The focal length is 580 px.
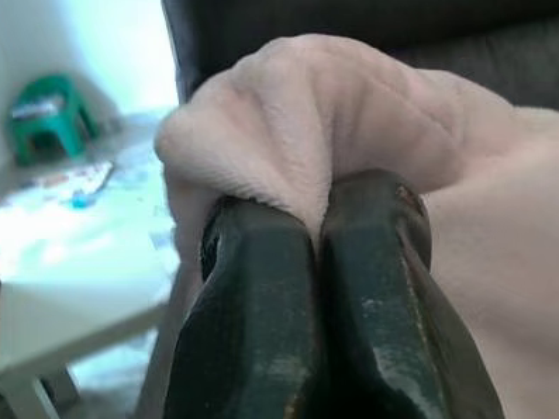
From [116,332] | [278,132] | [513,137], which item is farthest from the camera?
[116,332]

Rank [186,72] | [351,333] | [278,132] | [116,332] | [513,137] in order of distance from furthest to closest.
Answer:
1. [116,332]
2. [186,72]
3. [513,137]
4. [278,132]
5. [351,333]

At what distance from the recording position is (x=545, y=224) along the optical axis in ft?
0.354

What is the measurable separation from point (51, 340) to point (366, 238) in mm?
1016

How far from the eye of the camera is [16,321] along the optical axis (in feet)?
3.497

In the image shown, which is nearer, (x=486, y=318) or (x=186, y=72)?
(x=486, y=318)

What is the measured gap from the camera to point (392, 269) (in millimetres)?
67

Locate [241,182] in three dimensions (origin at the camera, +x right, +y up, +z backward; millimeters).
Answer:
(-6, 4, -84)

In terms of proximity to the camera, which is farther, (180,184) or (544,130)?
(544,130)

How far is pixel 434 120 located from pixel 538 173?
0.023m

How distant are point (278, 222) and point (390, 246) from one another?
0.015 m

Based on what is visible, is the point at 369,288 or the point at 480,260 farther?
the point at 480,260

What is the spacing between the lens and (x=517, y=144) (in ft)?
0.406

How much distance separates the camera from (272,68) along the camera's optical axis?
0.304 ft

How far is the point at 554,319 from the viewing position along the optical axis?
0.336ft

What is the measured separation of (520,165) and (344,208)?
5.3 centimetres

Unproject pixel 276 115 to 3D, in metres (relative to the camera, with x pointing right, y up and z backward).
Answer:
(-0.001, 0.015, -0.089)

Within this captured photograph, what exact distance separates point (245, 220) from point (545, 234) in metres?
0.062

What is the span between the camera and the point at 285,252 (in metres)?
0.069

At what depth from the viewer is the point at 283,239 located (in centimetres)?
7.2

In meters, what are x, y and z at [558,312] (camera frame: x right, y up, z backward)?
(0.049, -0.018, -0.103)

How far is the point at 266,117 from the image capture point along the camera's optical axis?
0.090 m
